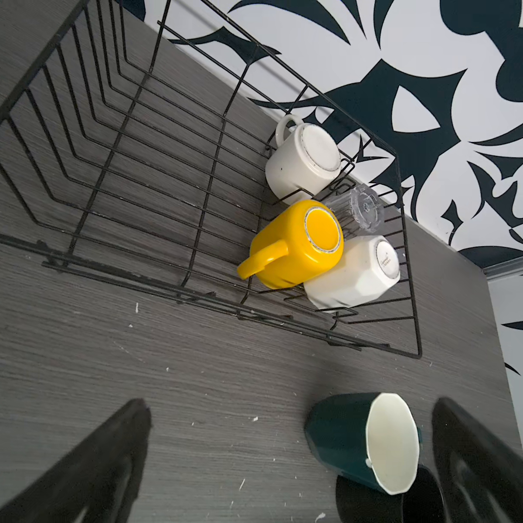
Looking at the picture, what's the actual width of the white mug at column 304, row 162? ~0.093 m
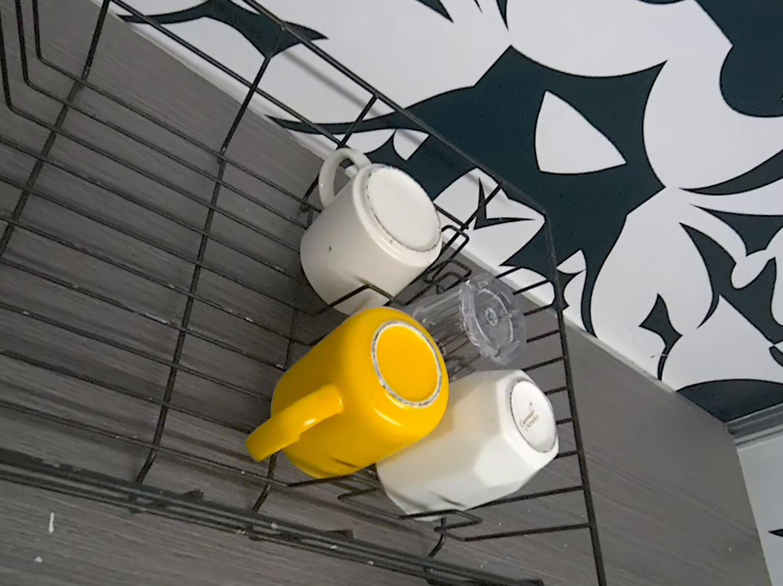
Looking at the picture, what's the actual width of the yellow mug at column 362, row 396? ~0.074 m
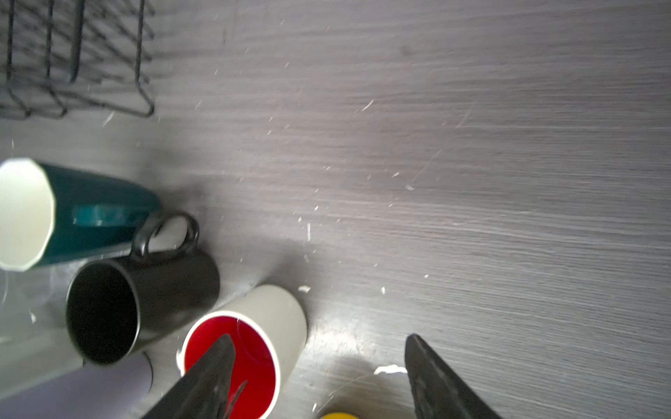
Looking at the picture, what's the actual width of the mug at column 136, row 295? ~0.077 m
